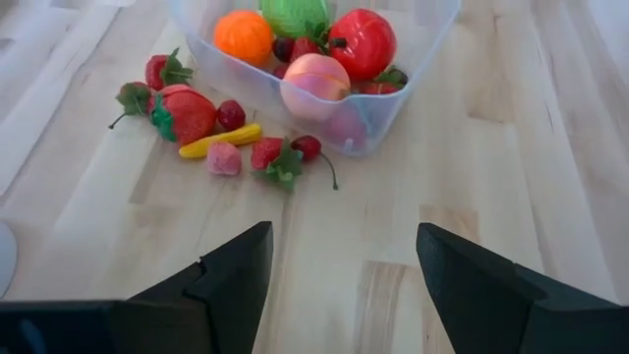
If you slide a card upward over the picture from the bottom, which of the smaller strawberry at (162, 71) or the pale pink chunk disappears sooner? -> The pale pink chunk
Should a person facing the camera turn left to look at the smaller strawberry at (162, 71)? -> No
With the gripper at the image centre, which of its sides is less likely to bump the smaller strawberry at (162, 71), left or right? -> Right
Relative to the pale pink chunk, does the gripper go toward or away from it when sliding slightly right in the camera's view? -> Away from
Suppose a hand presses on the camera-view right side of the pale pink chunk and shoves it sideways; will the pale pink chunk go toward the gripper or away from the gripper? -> Away from the gripper
